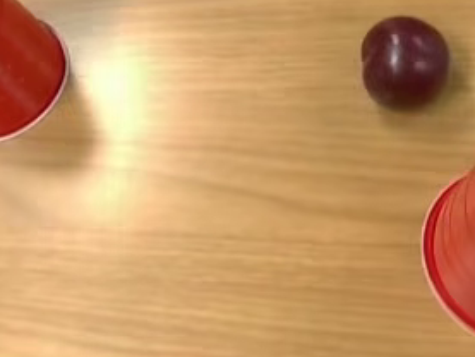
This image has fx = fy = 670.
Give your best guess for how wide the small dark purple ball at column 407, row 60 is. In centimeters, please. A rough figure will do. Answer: I'd put it at 5 centimeters.
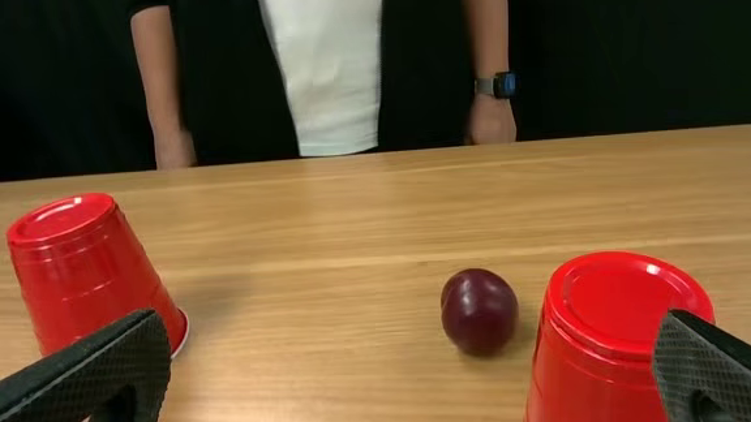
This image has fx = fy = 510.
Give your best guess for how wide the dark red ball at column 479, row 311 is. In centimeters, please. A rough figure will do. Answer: I'd put it at 5 centimeters.
